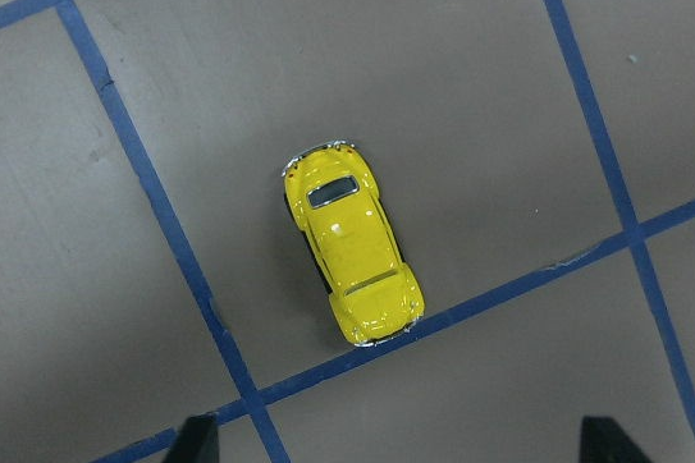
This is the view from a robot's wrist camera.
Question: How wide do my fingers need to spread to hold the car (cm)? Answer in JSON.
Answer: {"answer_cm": 4.3}

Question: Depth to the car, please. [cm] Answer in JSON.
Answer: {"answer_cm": 29.7}

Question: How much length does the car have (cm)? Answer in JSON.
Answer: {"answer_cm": 10.9}

